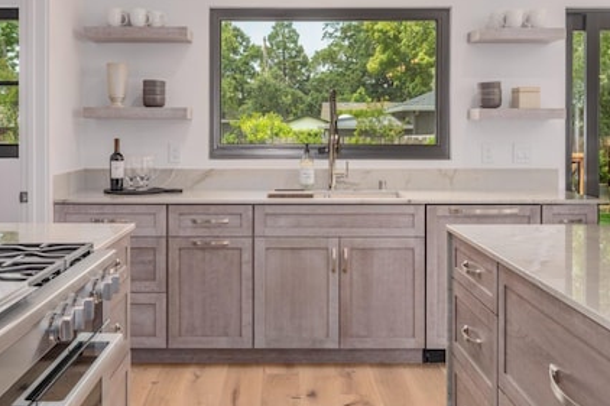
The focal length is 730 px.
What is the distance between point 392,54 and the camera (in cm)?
455

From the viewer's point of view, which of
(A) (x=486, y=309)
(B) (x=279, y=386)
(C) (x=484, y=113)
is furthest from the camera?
(C) (x=484, y=113)

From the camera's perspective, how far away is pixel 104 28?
13.6 feet

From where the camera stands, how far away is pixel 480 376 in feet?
7.60

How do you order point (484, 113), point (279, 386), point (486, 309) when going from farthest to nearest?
point (484, 113)
point (279, 386)
point (486, 309)

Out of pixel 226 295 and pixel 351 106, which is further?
pixel 351 106

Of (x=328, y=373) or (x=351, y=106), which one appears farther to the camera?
(x=351, y=106)

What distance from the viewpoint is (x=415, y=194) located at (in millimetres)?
4220

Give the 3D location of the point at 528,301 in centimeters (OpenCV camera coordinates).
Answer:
(56, 24, 185)

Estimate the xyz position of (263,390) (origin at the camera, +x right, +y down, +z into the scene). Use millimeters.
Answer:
(-199, 897, 3486)

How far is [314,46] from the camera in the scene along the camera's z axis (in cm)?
454

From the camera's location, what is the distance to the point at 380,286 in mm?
3905

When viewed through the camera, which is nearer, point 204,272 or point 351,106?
point 204,272

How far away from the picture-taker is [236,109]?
14.8 feet

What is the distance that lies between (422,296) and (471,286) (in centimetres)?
152

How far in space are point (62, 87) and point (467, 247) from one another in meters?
2.49

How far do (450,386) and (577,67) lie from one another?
2.67 metres

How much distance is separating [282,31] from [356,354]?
2.02 metres

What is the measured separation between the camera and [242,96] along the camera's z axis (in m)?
4.52

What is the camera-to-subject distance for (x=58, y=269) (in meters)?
1.71

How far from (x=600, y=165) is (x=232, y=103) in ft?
7.66

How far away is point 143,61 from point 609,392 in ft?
11.9

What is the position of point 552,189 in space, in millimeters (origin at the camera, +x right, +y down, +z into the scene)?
(1511, -82, 4529)
